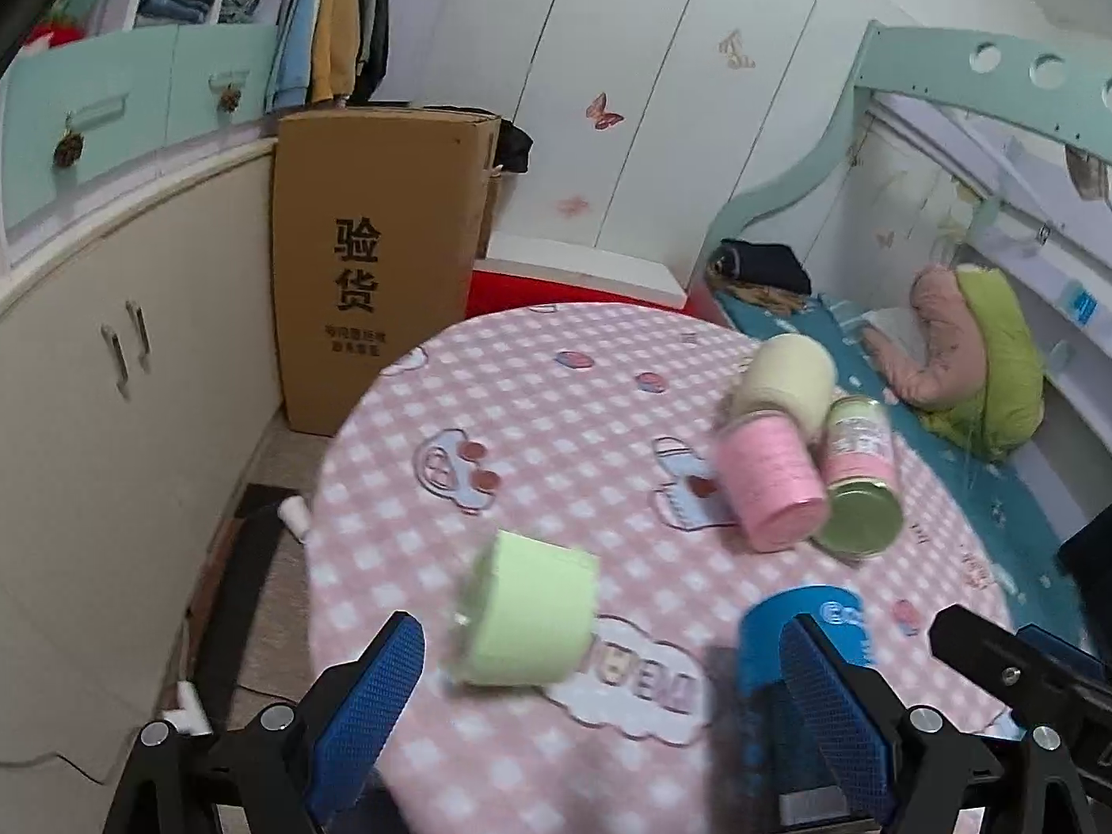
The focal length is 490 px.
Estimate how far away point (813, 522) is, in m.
0.278
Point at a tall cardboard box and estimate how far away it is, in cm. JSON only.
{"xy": [378, 194], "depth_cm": 74.5}
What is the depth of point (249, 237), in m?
0.689
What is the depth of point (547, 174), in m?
1.354
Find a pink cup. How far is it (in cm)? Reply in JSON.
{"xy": [770, 480], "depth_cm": 26.8}
